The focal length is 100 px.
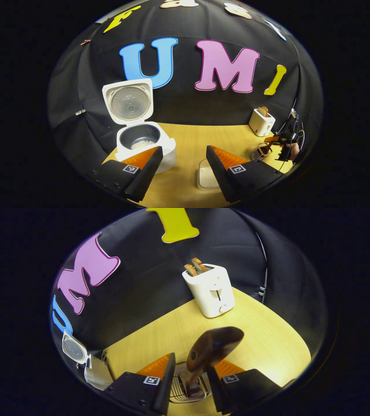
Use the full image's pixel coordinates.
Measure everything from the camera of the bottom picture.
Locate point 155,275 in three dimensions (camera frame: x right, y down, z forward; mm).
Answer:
(-118, -174, 326)

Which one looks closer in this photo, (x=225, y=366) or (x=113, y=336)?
(x=225, y=366)

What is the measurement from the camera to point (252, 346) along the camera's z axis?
187 mm

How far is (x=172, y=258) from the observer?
29.6cm

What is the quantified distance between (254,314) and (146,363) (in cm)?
44.6

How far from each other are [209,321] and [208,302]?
0.09 meters

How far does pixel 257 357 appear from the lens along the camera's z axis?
0.16 m

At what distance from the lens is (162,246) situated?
9.63 inches

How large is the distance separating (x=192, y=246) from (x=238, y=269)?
0.26m

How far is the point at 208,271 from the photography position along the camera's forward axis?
0.780 feet

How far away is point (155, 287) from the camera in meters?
0.36

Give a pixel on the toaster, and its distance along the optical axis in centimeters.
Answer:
(212, 290), 23.6 centimeters

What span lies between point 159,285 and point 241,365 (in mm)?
426

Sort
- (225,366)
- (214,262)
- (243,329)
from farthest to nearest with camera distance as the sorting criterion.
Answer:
(214,262) → (243,329) → (225,366)

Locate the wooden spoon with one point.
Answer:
[206,352]

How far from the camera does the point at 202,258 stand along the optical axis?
1.107 ft

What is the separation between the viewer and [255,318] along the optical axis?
0.24 metres

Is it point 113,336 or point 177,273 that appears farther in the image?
point 113,336

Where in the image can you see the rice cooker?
(95,372)

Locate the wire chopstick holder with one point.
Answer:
(185, 392)

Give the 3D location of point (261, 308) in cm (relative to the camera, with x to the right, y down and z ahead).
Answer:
(26.4, -2.6, 24.6)
